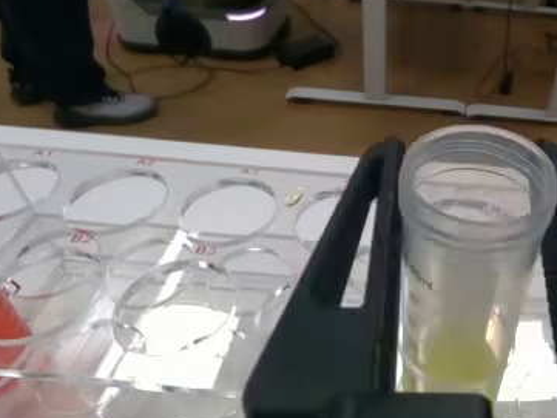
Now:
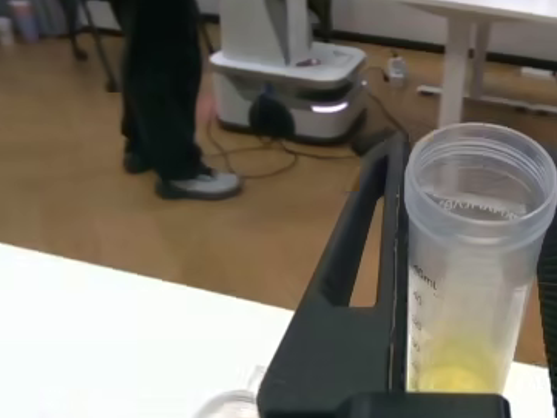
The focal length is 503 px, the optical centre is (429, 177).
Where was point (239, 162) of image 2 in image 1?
[146, 82]
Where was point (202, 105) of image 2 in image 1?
[98, 27]
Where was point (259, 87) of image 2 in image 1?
out of view
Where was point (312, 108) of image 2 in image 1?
[226, 17]
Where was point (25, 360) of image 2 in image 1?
out of view
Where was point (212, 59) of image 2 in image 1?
out of view
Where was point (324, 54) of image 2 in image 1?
out of view
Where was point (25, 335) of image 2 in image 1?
out of view
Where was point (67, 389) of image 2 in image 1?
out of view
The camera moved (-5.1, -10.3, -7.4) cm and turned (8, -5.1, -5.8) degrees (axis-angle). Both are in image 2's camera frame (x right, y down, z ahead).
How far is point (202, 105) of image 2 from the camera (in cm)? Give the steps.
Match in image 1: (98, 27)
Lens distortion: small
With the camera's turn undone = (98, 27) rotated by (-8, 5.1, 5.8) degrees = (180, 79)
Shift in y = 79 - 105 = -26 px
Pixels from centre = 79 - 177 = -98 px
Depth = (focal length · move down - pixels from centre · move ahead) / shift = (503 · (-10.3) - (-98) · (-7.4)) / (-26) = (-5180.9 - 725.2) / (-26) = -5906.1 / (-26) = 227.2 cm
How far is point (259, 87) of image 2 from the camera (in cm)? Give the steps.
Match in image 1: out of view, so can't triangulate
Estimated depth ≈ 197.4 cm
